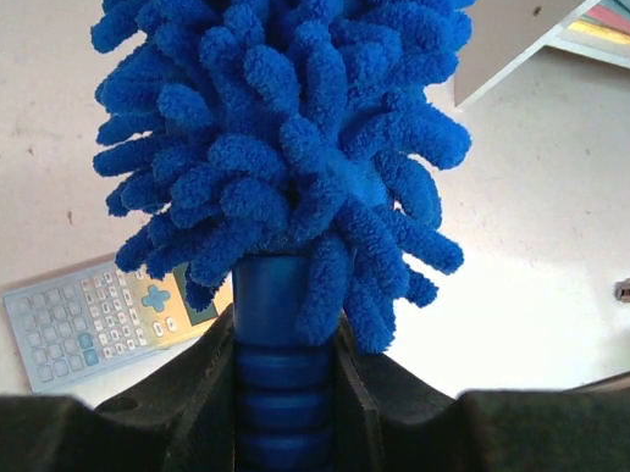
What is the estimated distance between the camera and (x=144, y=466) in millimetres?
48

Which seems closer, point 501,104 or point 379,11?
point 379,11

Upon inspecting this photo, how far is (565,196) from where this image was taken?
0.556 metres

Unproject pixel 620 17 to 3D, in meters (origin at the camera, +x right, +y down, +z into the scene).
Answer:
(0.273, -0.195, 0.450)

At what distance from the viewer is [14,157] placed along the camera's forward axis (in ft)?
1.211

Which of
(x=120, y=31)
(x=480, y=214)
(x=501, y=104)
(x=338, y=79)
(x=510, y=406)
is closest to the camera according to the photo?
(x=510, y=406)

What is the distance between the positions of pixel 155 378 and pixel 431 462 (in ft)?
0.187

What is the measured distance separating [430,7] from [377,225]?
49mm

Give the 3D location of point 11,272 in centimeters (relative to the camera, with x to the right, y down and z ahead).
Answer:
(-22.9, 2.7, 34.8)

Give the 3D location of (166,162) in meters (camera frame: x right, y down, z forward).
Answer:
(-0.031, -0.015, 0.099)

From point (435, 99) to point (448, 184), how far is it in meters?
0.096

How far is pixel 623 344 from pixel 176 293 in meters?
0.477

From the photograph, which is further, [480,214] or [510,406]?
[480,214]

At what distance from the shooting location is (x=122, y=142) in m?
0.119

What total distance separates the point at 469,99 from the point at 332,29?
0.461 m

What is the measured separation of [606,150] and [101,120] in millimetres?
567

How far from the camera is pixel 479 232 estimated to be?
50.3cm

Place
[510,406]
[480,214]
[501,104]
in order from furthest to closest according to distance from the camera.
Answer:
[501,104]
[480,214]
[510,406]

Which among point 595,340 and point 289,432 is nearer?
point 289,432

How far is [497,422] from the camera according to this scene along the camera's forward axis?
0.037 meters

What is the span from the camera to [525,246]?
519 millimetres

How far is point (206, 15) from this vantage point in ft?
0.330

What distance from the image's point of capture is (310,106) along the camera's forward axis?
0.315 ft
